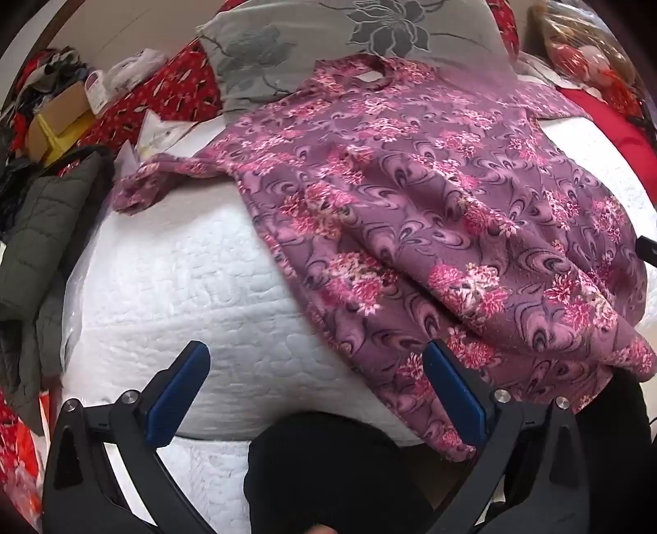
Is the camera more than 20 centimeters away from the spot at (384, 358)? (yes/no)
No
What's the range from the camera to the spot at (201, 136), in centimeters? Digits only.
45.1
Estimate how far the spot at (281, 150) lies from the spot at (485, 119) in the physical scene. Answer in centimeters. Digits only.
28.2
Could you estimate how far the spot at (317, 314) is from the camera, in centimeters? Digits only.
18.8
